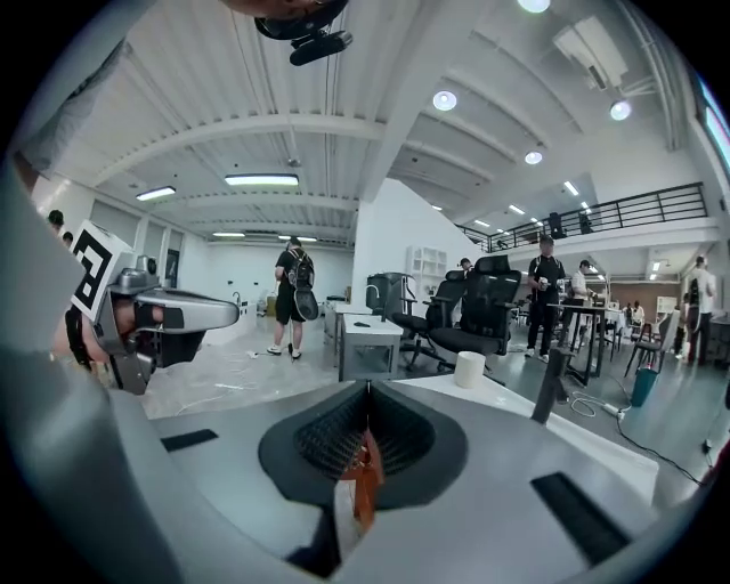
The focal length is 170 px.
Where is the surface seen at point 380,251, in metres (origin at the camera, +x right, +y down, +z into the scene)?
(0.334, -0.938, 3.854)

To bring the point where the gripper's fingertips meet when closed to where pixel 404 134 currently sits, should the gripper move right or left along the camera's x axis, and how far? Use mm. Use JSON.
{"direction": "right", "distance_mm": 418}

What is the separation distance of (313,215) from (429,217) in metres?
3.074

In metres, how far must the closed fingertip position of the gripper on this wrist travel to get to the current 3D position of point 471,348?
1.231

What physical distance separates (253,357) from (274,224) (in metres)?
4.081

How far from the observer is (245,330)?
3.253 m

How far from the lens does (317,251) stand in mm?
5582

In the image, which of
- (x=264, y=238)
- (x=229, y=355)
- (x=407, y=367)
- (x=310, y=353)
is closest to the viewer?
(x=407, y=367)

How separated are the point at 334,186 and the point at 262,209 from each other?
7.392 ft

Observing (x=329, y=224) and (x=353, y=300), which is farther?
(x=329, y=224)

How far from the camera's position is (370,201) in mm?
2988

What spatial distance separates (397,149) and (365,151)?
57.8 cm

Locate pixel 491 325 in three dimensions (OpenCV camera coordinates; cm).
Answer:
(109.4, 28.9, 129.8)

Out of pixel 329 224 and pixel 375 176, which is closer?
pixel 375 176

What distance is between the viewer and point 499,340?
3.595 ft

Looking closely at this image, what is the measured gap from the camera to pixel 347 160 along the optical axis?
2211 mm

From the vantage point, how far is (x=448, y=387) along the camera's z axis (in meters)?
0.473

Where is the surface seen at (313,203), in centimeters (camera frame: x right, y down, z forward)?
(-110.3, -186.8, 329.4)

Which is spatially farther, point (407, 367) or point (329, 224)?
point (329, 224)

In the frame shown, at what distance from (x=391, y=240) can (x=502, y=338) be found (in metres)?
3.267

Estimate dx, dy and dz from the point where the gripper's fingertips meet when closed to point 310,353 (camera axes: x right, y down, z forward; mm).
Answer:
(-919, 968, 2637)

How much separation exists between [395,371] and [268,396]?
4.195 ft

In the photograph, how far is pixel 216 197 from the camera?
113.30 inches

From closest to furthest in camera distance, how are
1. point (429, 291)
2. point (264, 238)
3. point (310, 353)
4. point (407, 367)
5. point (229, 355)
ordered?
point (407, 367), point (229, 355), point (310, 353), point (429, 291), point (264, 238)

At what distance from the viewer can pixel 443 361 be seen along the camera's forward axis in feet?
5.500

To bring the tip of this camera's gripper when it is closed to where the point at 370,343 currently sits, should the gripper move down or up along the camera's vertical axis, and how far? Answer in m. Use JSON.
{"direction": "down", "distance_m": 0.317}

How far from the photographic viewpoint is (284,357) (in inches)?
94.68
